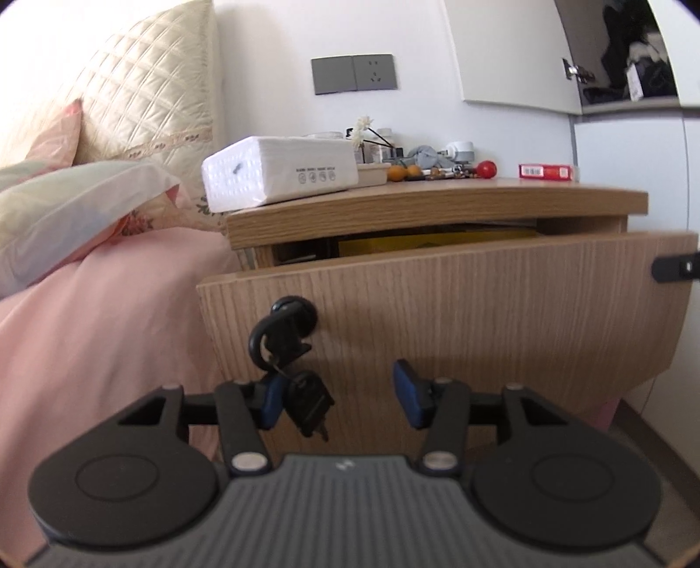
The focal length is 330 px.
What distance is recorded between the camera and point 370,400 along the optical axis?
0.545 feet

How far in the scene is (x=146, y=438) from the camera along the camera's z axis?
59 mm

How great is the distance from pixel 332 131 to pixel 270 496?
25.51 inches

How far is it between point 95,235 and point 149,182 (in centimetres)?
9.6

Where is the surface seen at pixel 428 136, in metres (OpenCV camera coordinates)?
(0.168, -0.319, 0.604)

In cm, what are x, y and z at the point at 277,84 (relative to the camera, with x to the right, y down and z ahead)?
(-14.2, -41.7, 54.7)

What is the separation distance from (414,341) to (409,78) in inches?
24.48

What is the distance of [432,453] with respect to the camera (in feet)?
0.205

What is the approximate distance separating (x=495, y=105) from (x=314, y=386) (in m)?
0.725

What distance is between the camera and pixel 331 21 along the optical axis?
1.654 ft

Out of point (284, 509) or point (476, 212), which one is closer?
point (284, 509)

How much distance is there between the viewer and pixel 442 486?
52mm

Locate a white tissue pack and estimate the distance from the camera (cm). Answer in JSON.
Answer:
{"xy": [279, 175], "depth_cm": 24.3}

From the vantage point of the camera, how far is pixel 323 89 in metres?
0.557

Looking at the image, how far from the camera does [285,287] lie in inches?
5.78

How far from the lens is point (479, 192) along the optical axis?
207 millimetres

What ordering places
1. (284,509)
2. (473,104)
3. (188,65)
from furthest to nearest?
(473,104) → (188,65) → (284,509)

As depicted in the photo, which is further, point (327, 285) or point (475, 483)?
point (327, 285)
